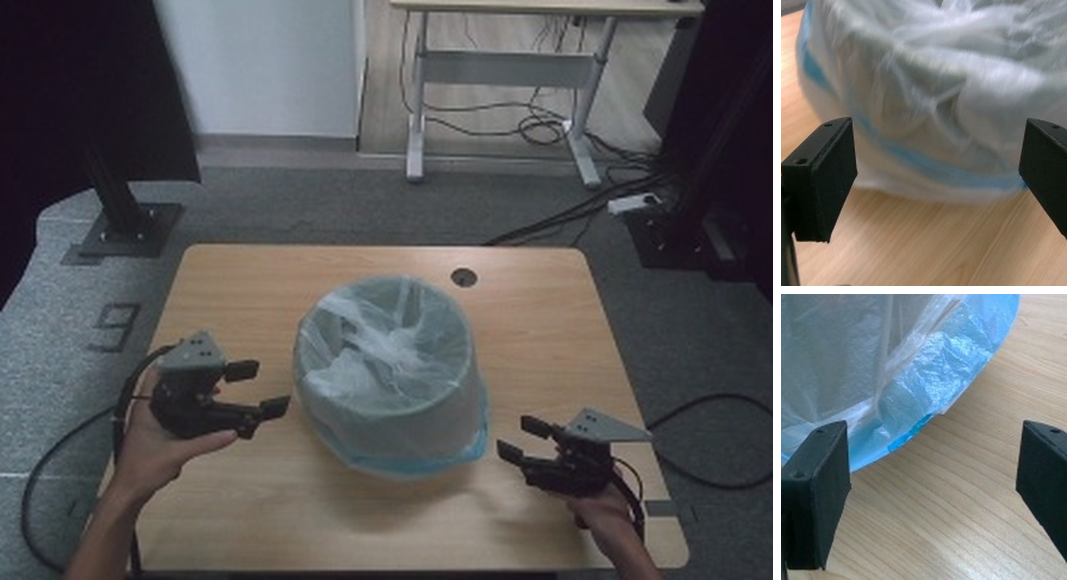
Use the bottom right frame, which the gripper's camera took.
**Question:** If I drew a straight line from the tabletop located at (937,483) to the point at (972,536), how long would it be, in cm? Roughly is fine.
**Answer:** 4 centimeters.

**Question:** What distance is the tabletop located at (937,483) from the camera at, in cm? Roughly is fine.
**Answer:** 19 centimeters.

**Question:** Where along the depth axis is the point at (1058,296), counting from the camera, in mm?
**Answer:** 352 millimeters.

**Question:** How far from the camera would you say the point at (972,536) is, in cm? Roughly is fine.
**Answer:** 17 centimeters.

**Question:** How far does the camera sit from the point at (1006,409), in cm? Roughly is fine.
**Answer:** 23 centimeters.

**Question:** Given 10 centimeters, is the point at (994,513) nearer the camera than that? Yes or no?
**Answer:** No.

